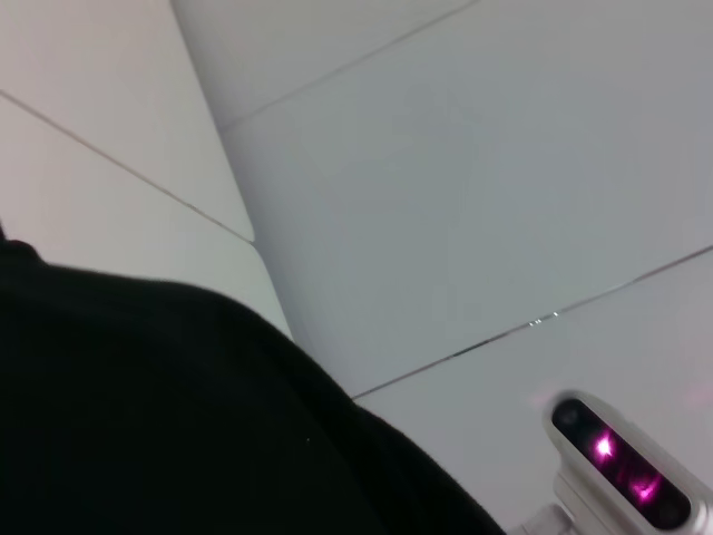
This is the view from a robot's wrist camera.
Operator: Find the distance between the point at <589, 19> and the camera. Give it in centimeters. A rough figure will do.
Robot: 74 centimeters
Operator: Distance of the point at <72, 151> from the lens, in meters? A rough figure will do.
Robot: 0.45 meters
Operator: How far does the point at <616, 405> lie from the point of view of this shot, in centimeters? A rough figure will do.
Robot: 70 centimeters
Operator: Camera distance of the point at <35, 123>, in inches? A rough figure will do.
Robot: 16 inches
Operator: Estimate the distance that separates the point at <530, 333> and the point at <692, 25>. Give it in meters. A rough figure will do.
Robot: 0.37 meters
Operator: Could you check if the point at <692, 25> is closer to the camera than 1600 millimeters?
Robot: yes
